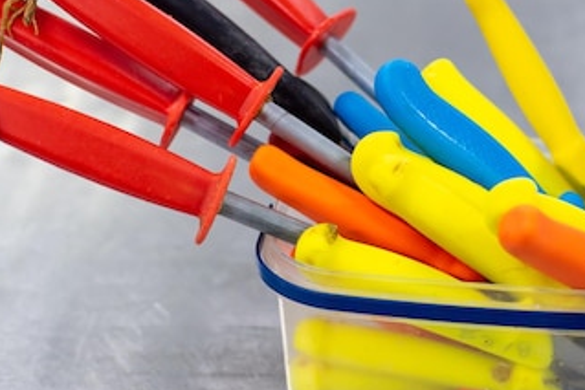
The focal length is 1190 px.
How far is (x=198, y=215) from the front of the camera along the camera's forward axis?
427mm

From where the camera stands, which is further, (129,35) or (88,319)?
(88,319)

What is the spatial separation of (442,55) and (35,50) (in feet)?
1.16

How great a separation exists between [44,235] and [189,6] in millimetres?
192

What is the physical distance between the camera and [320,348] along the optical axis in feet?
1.46

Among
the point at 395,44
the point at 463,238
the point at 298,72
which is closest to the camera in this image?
the point at 463,238

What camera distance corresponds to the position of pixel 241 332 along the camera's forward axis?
534mm

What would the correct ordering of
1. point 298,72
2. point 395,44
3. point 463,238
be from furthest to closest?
point 395,44 → point 298,72 → point 463,238

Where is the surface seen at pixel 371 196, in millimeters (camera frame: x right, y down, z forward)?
(28, 1, 424)

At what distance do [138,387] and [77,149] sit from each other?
0.13 m

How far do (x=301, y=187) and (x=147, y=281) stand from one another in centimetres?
16

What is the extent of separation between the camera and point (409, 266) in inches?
16.6

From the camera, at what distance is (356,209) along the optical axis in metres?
0.43

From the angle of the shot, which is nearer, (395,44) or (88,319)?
(88,319)

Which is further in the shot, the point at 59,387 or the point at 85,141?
the point at 59,387

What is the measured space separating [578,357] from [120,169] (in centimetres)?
18

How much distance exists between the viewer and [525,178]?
414 mm

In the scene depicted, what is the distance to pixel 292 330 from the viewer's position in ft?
1.47

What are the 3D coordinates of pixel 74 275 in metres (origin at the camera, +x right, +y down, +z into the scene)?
(-0.10, 0.04, 0.57)

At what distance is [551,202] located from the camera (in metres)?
0.40

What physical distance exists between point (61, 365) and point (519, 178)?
223 mm

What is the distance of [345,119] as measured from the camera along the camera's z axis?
1.50 feet

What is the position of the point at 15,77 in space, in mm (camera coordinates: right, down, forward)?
(-164, -70, 720)
